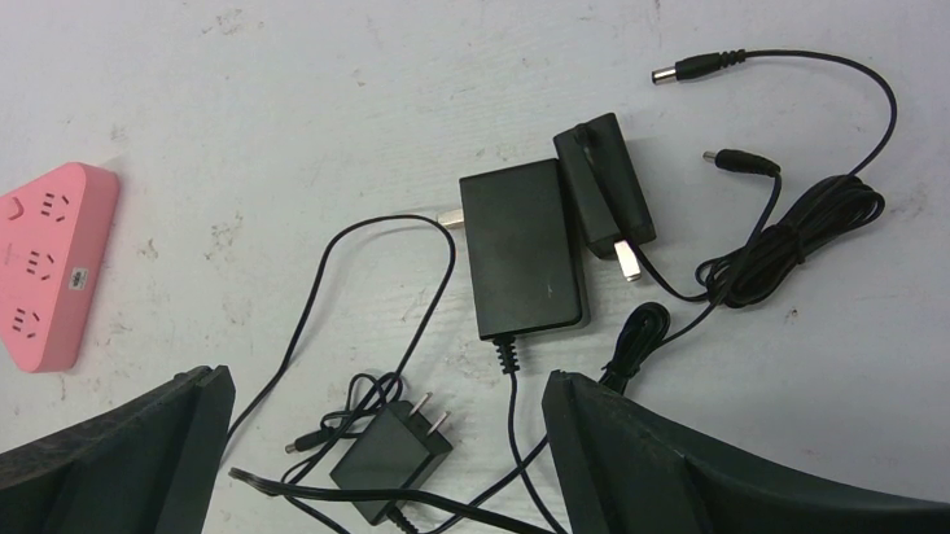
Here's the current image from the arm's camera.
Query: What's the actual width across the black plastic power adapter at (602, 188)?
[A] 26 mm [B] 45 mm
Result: A
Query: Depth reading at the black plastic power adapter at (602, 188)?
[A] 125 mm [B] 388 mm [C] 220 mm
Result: C
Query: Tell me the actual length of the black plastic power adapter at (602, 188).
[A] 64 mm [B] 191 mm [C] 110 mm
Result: A
